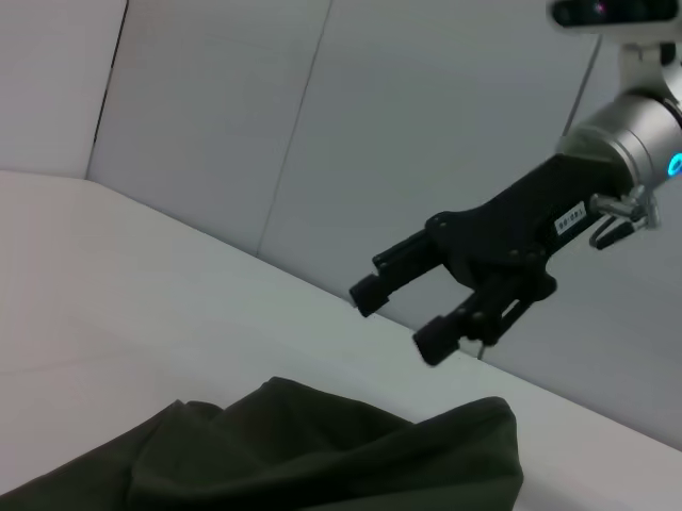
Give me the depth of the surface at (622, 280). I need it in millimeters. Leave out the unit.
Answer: 775
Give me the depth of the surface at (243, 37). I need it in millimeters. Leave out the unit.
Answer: 1013
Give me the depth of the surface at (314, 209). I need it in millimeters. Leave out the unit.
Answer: 974
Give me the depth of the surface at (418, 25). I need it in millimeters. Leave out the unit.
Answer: 886
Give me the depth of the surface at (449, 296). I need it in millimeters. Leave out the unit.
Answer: 876
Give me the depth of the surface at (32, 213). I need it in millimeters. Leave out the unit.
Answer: 861
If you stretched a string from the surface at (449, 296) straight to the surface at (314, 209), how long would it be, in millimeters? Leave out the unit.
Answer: 243
